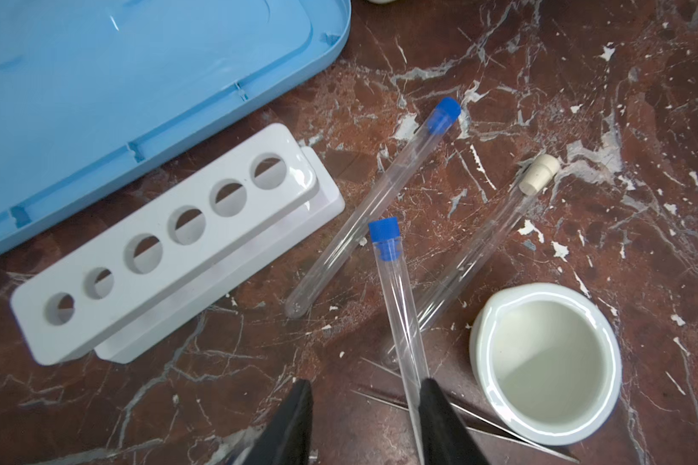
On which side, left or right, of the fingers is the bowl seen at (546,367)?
right
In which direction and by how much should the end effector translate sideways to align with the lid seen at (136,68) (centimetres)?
15 cm to the left
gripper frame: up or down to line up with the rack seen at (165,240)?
up
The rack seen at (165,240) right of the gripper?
no
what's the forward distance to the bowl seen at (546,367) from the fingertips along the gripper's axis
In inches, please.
2 in
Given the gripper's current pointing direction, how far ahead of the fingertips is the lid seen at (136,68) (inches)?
6 in
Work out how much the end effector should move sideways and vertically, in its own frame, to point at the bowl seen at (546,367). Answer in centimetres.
10 cm to the right; 5 cm down
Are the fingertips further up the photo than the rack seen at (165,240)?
no
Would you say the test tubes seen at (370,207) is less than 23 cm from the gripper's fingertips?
yes
